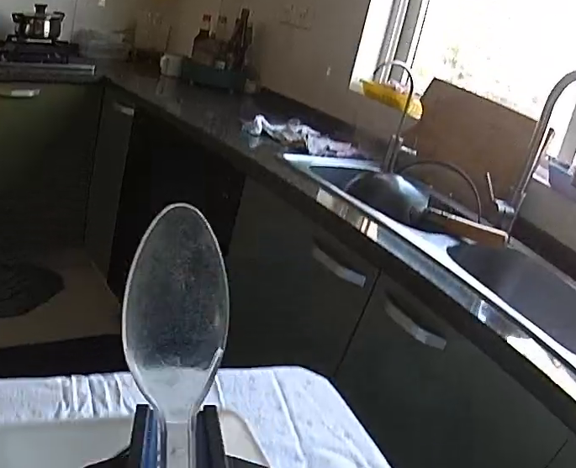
Pixel 266,340 vs pixel 408,26: is the first one nearer the camera?
Yes.
State how much farther from the camera pixel 271,51 is than pixel 207,271. [feet] Reply in plain English.
Taking pixel 207,271 as the reference, pixel 271,51 is farther away by 5.8 ft.
Give me the depth of pixel 191,73. [feet] Reply in plain English.
Relative to the camera, pixel 191,73 sits at a depth of 6.2 ft.
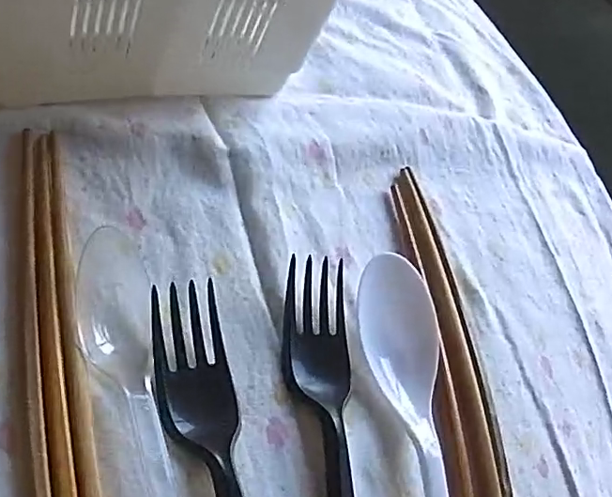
Pixel 421,467 vs pixel 507,264: is the first one nearer the camera?
Yes.
Give me the depth of pixel 298,64. [feet] Reply in plain English.
Relative to the camera, pixel 298,64 sits at a depth of 0.8 ft.
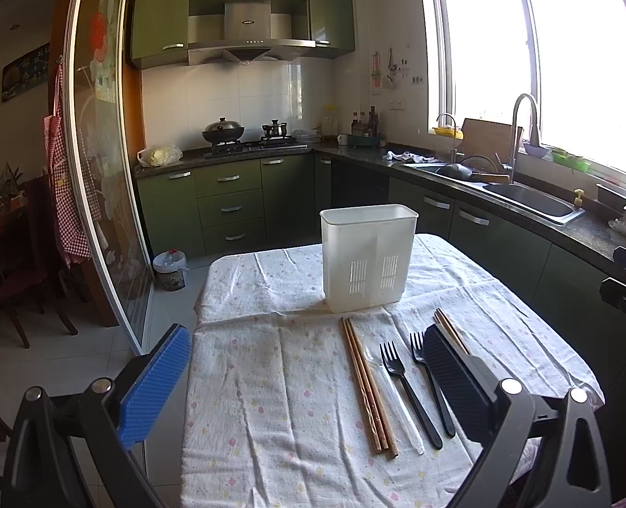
Pixel 392,217 vs pixel 155,66: is the first one nearer the camera?
Yes.
Give me the depth of pixel 218,185. [feet] Reply in plain English.
Relative to the camera, pixel 218,185 sits at a depth of 6.0 ft.
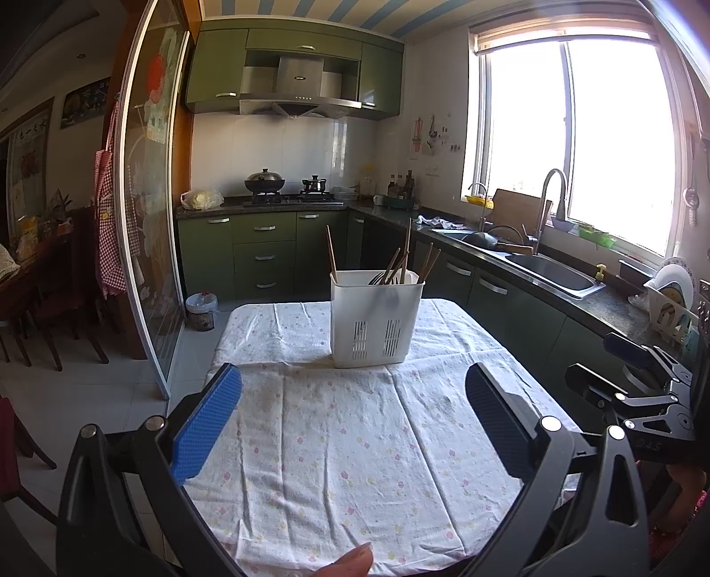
Pixel 235,157 vs pixel 408,495: is the first one nearer the camera?
No.
Give me the depth of pixel 124,353. [feet] Reply in plain English.
Relative to the camera, pixel 124,353 sits at a depth of 4.3 ft.
